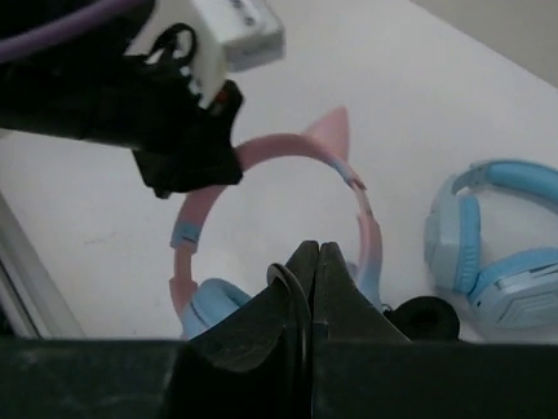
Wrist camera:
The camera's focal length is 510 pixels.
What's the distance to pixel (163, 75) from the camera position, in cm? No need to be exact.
around 35 cm
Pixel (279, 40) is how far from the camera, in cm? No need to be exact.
around 33 cm
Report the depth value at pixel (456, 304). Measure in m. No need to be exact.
around 0.55 m
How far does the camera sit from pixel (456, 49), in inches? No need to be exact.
around 30 in
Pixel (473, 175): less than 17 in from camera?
no
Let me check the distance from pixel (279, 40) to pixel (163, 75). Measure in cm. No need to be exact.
around 8 cm
